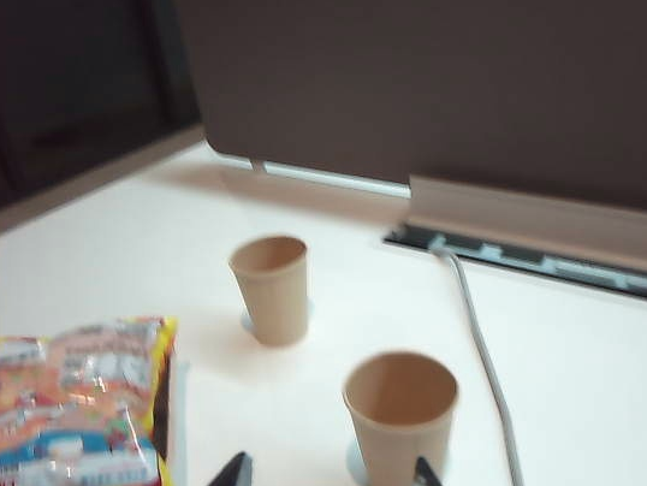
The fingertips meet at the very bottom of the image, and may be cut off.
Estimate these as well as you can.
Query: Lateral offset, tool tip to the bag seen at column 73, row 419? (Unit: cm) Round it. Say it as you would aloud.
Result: Nineteen centimetres to the left.
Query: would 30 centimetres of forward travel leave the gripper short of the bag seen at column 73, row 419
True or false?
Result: False.
